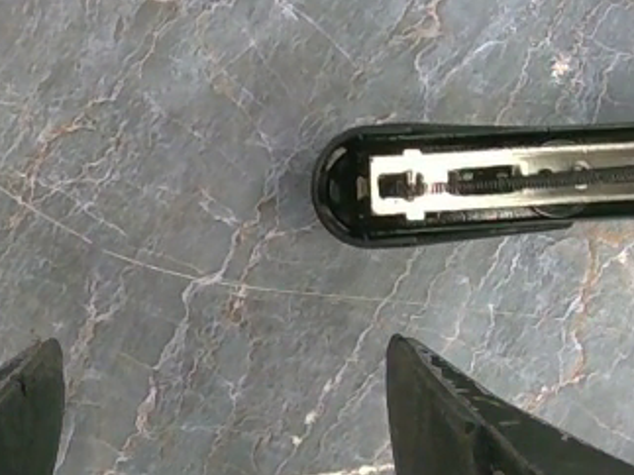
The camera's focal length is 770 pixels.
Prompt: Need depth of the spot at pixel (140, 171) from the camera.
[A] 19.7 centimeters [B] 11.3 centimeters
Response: [A]

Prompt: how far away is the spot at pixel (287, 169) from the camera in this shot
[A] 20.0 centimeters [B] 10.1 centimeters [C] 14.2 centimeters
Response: [A]

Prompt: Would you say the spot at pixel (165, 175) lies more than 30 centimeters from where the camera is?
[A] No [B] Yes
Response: [A]

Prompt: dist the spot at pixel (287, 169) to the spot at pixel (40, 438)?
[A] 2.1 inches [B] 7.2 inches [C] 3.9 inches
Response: [C]

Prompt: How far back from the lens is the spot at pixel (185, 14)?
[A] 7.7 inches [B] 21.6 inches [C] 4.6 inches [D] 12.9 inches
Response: [A]

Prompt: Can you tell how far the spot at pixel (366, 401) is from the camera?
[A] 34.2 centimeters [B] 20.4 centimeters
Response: [B]

